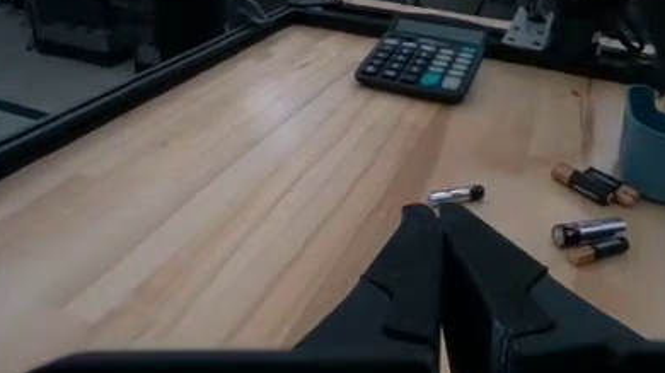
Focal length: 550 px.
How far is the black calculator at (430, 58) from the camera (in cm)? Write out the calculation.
Actual span ≈ 11.8 cm
Edges: (375, 47), (478, 69)
Apparent span = sqrt((478 - 375)^2 + (69 - 47)^2) = 105 px
Distance = focal length * actual span / apparent span = 550 * 11.8 / 105 = 61.8 cm
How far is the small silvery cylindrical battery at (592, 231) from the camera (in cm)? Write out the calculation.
Actual span ≈ 5.1 cm
Edges: (553, 237), (626, 226)
Apparent span = sqrt((626 - 553)^2 + (237 - 226)^2) = 74 px
Distance = focal length * actual span / apparent span = 550 * 5.1 / 74 = 37.9 cm
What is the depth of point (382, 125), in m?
0.503
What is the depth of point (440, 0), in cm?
343.0
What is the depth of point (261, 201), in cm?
38.6
